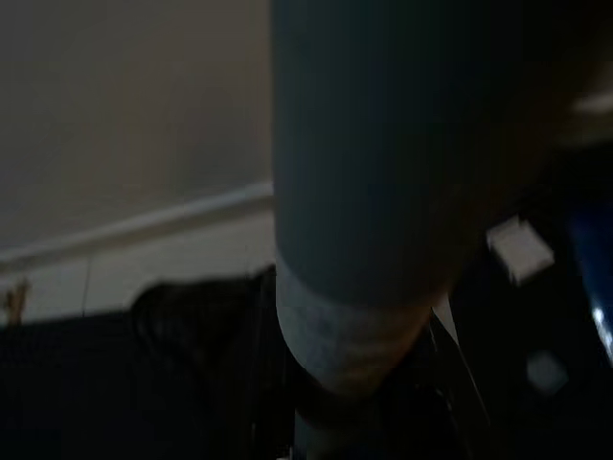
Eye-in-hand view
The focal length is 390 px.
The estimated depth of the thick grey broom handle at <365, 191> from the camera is 4.6 cm.
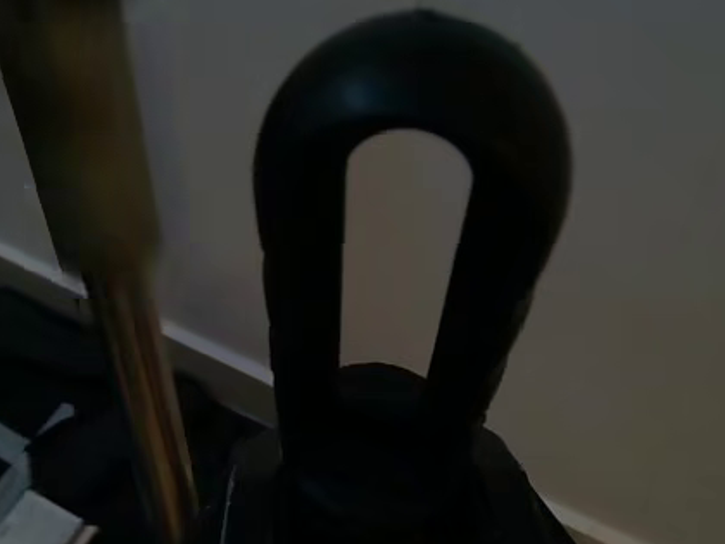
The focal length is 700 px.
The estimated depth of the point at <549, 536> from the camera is 7.4 cm.
